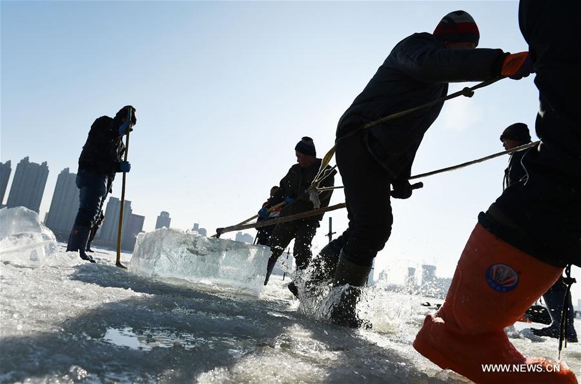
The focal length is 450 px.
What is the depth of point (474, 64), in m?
1.81
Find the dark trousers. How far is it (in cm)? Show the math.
Pixel: (363, 202)
Edge pixels: (357, 136), (370, 264)
Apparent size = sqrt((370 - 357)^2 + (264 - 136)^2) = 129 px
Real size ≈ 63.6 cm
Depth = focal length * real size / apparent size = 450 * 63.6 / 129 = 221.9 cm
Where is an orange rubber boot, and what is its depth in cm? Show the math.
Pixel: (489, 313)
Edge pixels: (486, 382), (494, 236)
Apparent size = sqrt((494 - 486)^2 + (382 - 236)^2) = 146 px
Real size ≈ 42.4 cm
Depth = focal length * real size / apparent size = 450 * 42.4 / 146 = 130.7 cm
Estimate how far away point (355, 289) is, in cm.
225.7
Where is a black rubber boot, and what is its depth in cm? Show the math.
Pixel: (349, 293)
Edge pixels: (344, 251), (348, 326)
Apparent size = sqrt((348 - 344)^2 + (326 - 251)^2) = 75 px
Real size ≈ 37.3 cm
Depth = focal length * real size / apparent size = 450 * 37.3 / 75 = 223.8 cm
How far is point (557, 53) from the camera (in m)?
1.31
